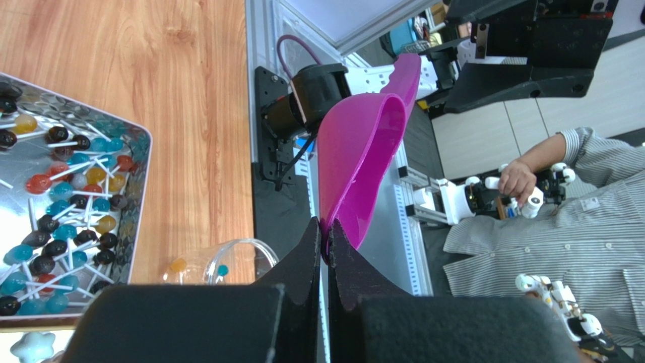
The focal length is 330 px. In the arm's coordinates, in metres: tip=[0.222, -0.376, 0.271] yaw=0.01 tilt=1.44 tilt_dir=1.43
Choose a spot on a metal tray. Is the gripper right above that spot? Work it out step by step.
Metal tray: pixel (25, 160)
Where the gripper would land: (114, 289)
Gap right in the image ≈ -0.098 m
Gap up in the image ≈ 0.090 m
Image right, in the arm's axes = (cos(yaw), sin(yaw)) = (cos(0.01), sin(0.01)) = (1.000, 0.010)
Image up, in the arm's axes = (-sin(yaw), cos(yaw)) = (-0.010, 1.000)
Move = gap right × image right + gap up × image up = -0.098 × (1.000, 0.010) + 0.090 × (-0.010, 1.000) = (-0.099, 0.089) m
Target = tip + move = (0.222, -0.376) + (-0.099, 0.089) = (0.123, -0.287) m
Distance to move = √((-0.099)² + 0.089²) = 0.133 m
Lined up (within 0.02 m)? 0.133 ≥ 0.02, so no
